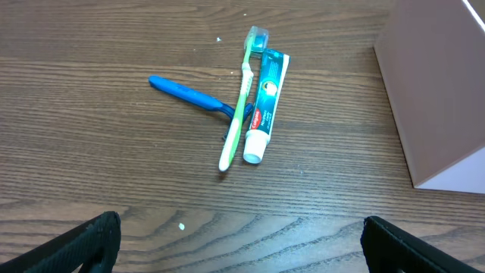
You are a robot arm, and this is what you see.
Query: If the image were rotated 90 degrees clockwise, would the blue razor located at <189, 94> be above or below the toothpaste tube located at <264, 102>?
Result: above
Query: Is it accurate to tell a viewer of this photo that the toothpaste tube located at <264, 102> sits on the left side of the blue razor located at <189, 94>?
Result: no
